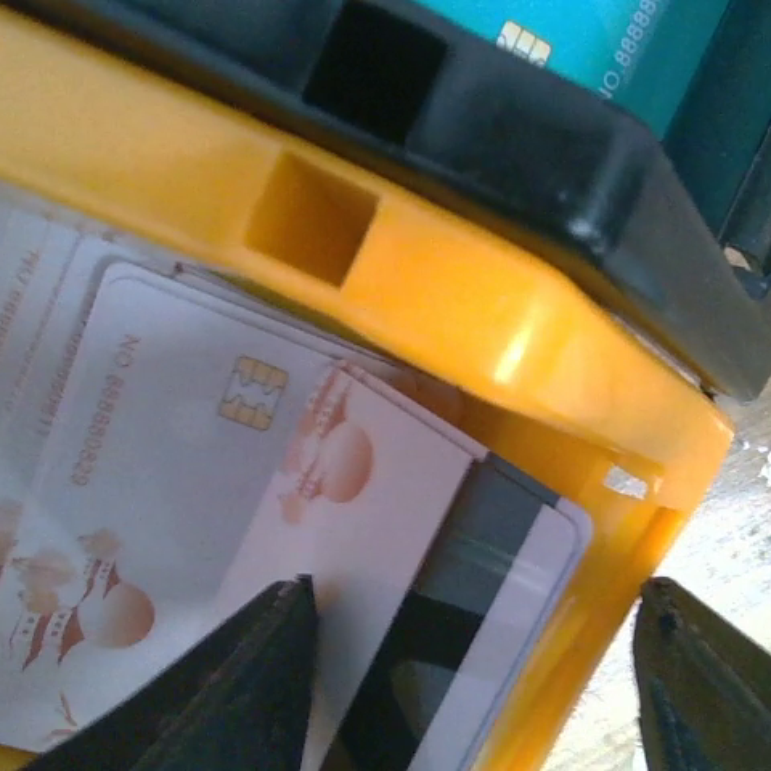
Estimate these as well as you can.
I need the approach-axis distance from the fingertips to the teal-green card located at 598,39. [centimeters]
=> 4.1 centimeters
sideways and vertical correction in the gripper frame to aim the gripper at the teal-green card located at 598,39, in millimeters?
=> Right by 20 millimeters; up by 80 millimeters
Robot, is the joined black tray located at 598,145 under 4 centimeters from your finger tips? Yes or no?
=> No
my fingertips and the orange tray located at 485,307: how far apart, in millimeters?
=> 68 millimeters
